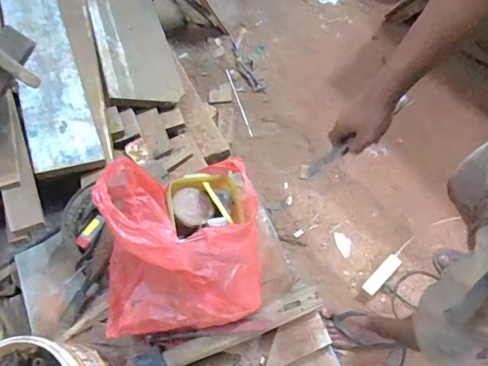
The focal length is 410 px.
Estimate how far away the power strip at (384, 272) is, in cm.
132.2
